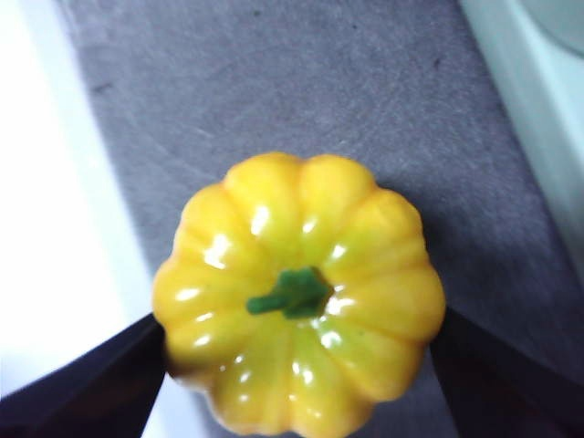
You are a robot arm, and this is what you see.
What's the distance to the pumpkin at (297, 291) from the camera position, in mm? Leave out the unit.
93
The point at (211, 286) vs the point at (64, 31), which is nearer the lens?
point at (211, 286)
Of the point at (508, 380) and the point at (441, 167), is the latter farther from the camera? Answer yes or no.
yes
Find the distance between the point at (75, 321) and the camera. Give it in mm. Leave out the unit.
175
